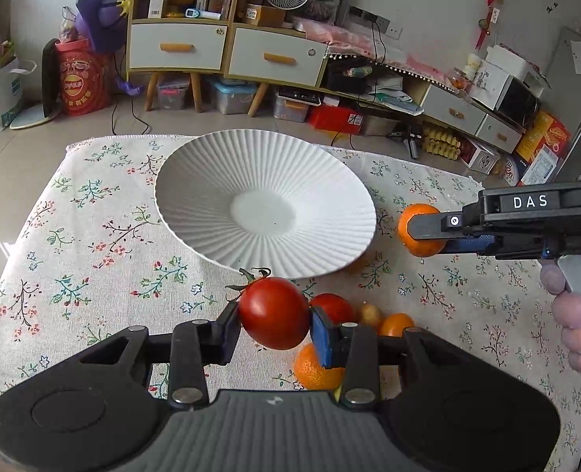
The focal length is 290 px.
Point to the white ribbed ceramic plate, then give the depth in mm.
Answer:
(205, 194), 270 mm

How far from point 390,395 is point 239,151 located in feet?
0.934

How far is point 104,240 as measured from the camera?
0.745 feet

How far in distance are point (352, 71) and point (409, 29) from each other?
0.563 m

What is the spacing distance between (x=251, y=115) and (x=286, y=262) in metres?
1.089

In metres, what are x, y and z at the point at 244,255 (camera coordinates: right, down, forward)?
(-0.036, 0.015, 0.224)

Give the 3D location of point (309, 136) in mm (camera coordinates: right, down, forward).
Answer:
(83, -413, 1168)

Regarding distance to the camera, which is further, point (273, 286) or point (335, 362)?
point (273, 286)

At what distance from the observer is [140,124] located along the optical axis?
94.7 cm

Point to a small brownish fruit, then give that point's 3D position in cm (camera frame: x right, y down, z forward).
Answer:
(369, 314), at (6.4, 6.2, 22.2)

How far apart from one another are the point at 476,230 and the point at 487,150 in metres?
1.794

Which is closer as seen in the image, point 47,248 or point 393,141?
point 47,248

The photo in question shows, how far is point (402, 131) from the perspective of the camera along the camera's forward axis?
4.364ft

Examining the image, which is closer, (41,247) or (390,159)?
(41,247)

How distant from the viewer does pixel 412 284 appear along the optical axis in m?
0.282

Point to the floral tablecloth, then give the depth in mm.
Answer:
(86, 257), 211 mm

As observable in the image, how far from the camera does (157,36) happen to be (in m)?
0.787

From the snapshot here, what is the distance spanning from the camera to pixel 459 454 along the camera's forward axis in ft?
0.119

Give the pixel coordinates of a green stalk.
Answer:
(250, 277)

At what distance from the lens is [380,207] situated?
36.2cm

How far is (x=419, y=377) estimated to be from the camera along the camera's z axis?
0.064 m
